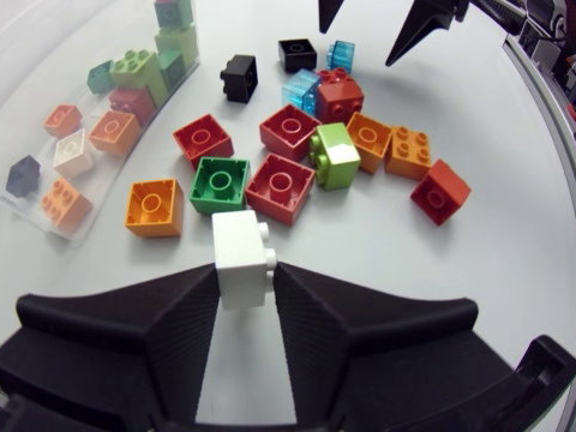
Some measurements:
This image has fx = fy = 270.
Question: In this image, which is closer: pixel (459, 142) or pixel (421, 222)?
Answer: pixel (421, 222)

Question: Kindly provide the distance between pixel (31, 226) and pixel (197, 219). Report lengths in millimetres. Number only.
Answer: 163

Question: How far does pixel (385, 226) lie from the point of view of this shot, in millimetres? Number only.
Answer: 173

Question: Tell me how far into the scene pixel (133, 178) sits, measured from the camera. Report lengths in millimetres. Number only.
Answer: 183

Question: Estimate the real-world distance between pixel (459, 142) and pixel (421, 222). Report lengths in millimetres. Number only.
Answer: 102

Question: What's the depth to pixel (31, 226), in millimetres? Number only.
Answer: 159

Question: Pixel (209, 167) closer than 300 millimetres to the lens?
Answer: Yep

